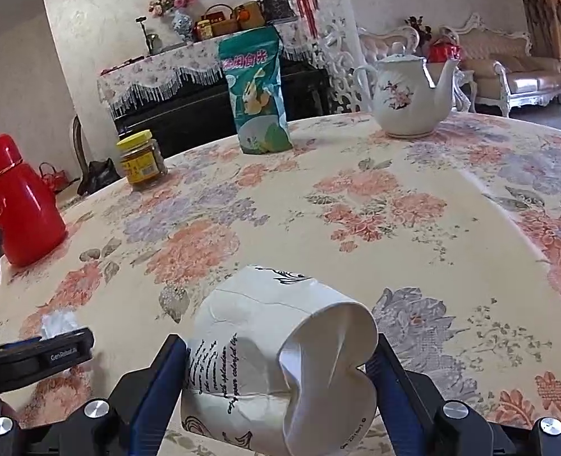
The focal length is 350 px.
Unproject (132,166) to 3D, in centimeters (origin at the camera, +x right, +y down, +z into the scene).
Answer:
(-29.8, -12.8, 64.8)

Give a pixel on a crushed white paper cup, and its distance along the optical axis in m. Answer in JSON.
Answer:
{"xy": [279, 368], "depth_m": 0.080}

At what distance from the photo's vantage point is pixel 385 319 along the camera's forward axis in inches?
9.00

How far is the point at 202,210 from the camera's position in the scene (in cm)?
48.3

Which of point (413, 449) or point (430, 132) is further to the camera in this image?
point (430, 132)

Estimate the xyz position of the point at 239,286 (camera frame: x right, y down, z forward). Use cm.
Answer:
(-1.3, 1.9, 10.9)

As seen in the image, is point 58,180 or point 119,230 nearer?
point 119,230

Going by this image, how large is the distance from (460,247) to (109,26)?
9.111 ft

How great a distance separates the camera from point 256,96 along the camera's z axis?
0.60 meters

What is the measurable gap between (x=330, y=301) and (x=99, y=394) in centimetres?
22.8

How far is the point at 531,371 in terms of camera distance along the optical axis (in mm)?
154

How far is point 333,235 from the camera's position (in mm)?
343

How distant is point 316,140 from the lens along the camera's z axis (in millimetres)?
659

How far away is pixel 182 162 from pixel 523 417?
0.78 m

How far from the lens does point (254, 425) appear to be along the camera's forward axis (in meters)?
0.08

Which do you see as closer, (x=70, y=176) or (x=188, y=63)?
(x=188, y=63)

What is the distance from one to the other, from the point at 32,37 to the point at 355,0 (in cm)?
343.0

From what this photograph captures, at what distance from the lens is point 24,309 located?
1.188ft
